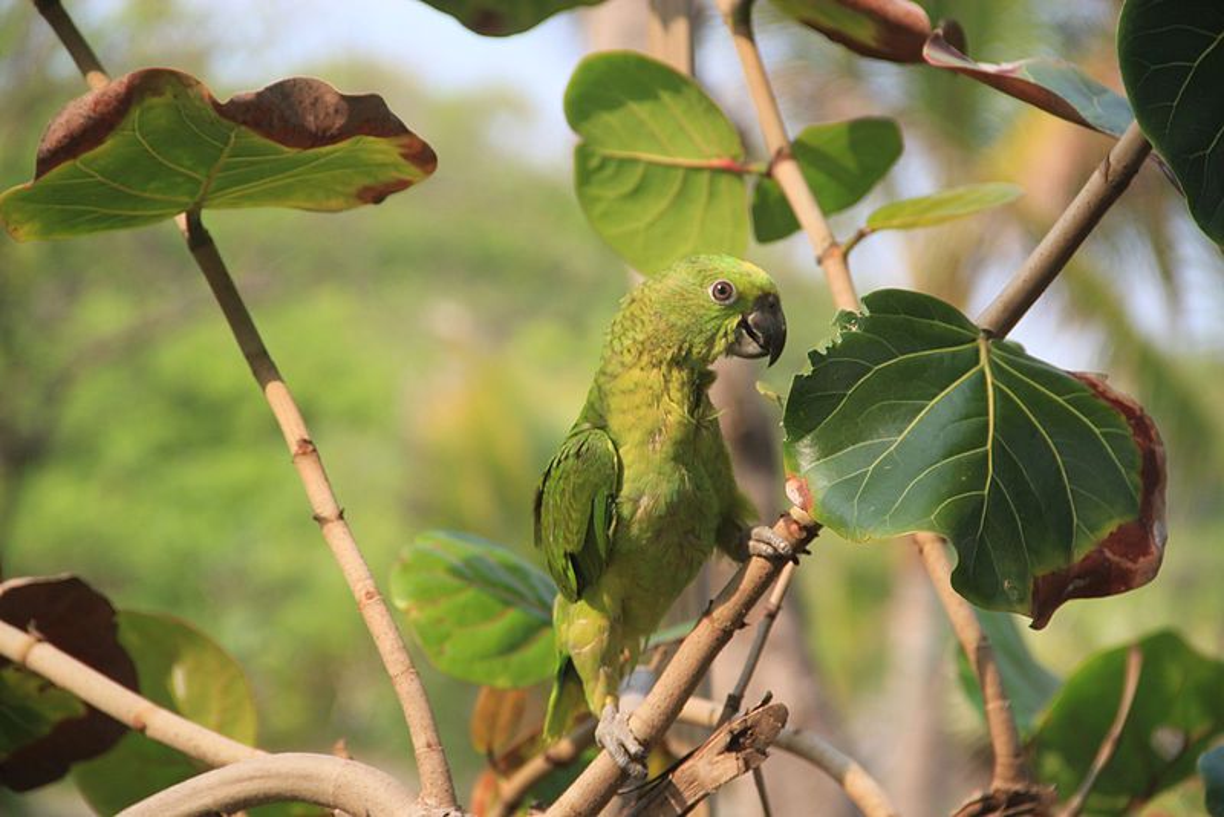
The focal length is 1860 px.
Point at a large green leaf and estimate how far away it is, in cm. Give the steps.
Location: (978, 455)
Edges: (813, 369), (1162, 553)
Span in pixels = √((1162 − 813)² + (553 − 369)²) = 395 px
Real span ≈ 20.0 cm
Distance from the camera = focal length × real span ÷ span in pixels = 1860 × 20.0 ÷ 395 = 94.2 cm
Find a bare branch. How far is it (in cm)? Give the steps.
Location: (981, 669)
Edges: (929, 534), (1024, 788)
Span in pixels = √((1024 − 929)² + (788 − 534)²) = 271 px
Real span ≈ 15.8 cm
Distance from the camera = focal length × real span ÷ span in pixels = 1860 × 15.8 ÷ 271 = 108.4 cm
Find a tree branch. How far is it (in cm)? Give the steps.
Location: (329, 519)
Edges: (192, 211), (453, 803)
Span in pixels = √((453 − 192)² + (803 − 211)²) = 647 px
Real span ≈ 35.4 cm
Distance from the camera = focal length × real span ÷ span in pixels = 1860 × 35.4 ÷ 647 = 101.8 cm
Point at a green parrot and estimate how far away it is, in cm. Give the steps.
Location: (646, 481)
Edges: (563, 733), (715, 256)
Span in pixels = √((715 − 563)² + (733 − 256)²) = 501 px
Real span ≈ 34.5 cm
Distance from the camera = focal length × real span ÷ span in pixels = 1860 × 34.5 ÷ 501 = 128.1 cm
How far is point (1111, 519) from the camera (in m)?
0.96
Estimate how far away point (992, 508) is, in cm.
93.2
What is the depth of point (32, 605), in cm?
110.6
